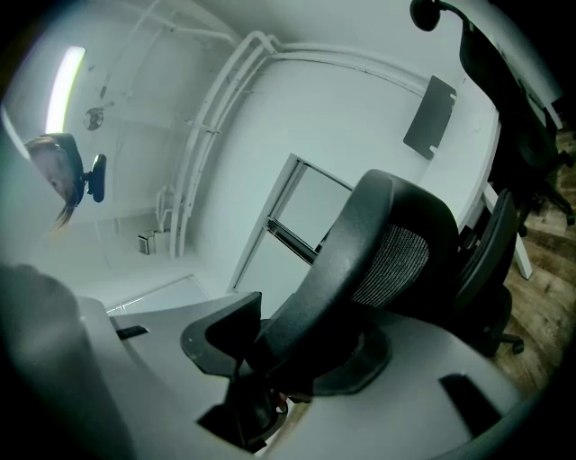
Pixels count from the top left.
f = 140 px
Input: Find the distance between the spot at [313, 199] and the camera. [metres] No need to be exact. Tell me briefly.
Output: Close to 1.4 meters.
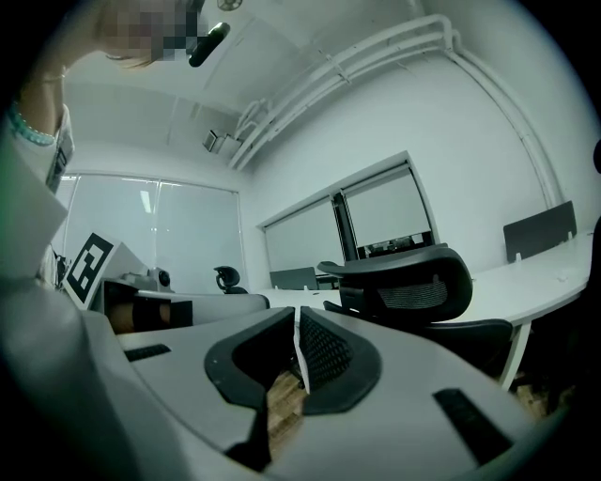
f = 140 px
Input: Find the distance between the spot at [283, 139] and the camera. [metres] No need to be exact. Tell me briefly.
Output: Close to 1.9 meters.
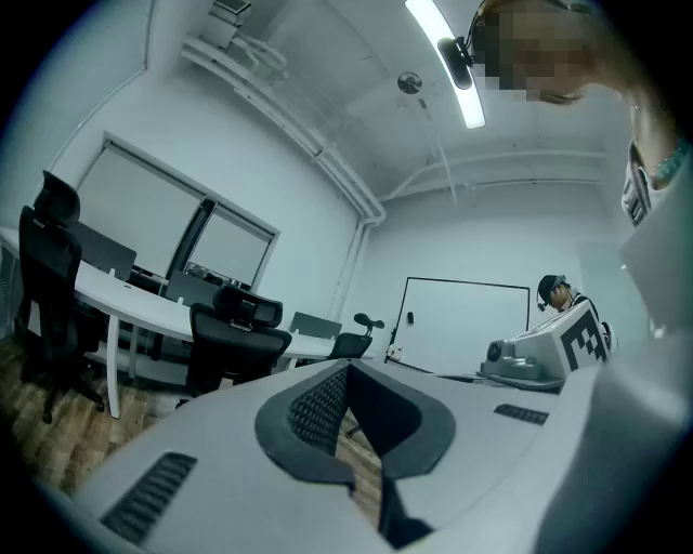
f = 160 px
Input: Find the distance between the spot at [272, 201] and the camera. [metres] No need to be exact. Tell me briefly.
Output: Close to 1.7 meters.
